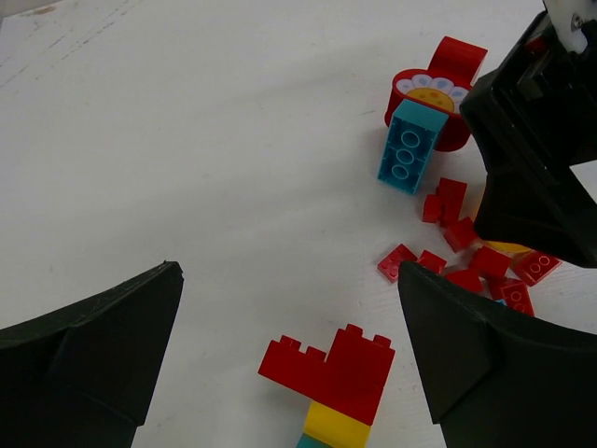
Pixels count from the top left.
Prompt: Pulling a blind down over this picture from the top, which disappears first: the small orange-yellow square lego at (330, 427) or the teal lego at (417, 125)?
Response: The teal lego

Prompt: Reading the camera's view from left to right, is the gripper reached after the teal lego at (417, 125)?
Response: No

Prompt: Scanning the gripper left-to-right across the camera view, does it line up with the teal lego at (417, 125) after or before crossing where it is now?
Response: After

